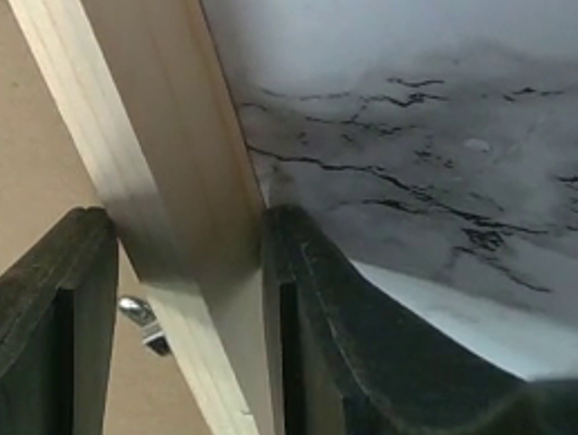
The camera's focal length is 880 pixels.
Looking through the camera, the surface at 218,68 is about 5.2 in away.
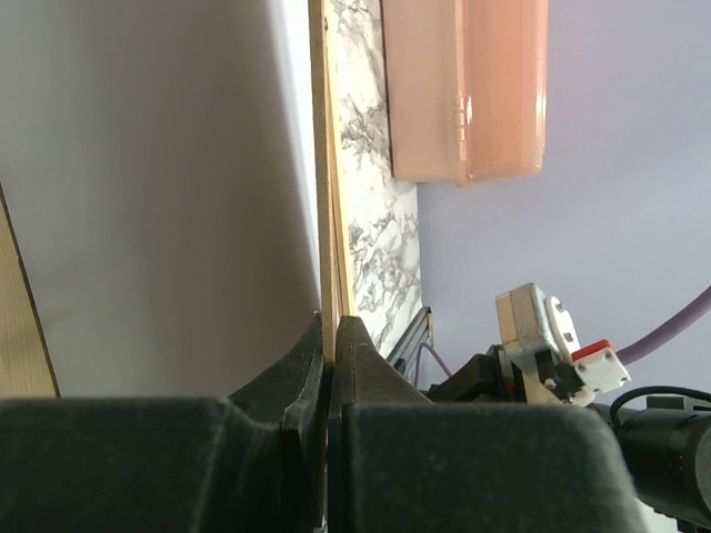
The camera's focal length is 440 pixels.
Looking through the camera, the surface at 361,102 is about 21.4 in away.
